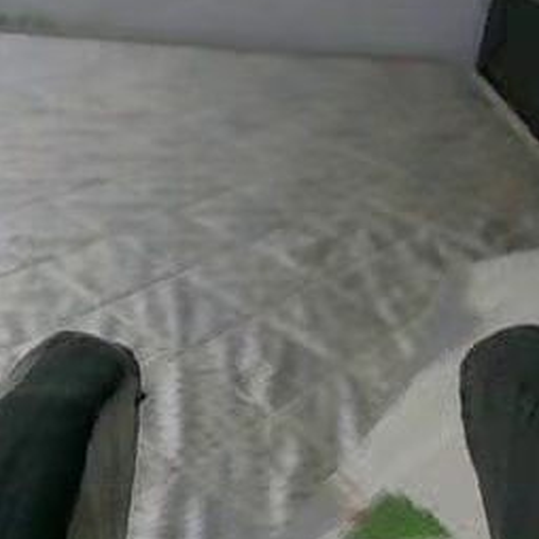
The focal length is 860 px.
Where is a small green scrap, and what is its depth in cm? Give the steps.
Location: (402, 523)
Opposite edges: (353, 522), (442, 522)
Apparent size = 442 - 353 = 89 px
Real size: about 4.3 cm
Depth = focal length * real size / apparent size = 860 * 4.3 / 89 = 41.6 cm
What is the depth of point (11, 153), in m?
1.000
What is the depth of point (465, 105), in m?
1.256
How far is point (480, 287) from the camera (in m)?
0.663
